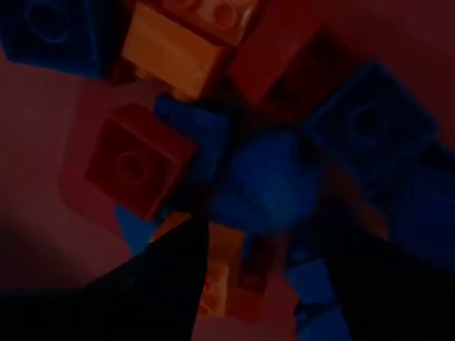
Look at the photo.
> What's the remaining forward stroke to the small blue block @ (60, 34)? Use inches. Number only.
0.6
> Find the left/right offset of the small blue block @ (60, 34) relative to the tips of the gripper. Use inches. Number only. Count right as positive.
-2.8
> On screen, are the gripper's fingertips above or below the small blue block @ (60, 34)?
below
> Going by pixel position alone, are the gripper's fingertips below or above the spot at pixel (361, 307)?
above
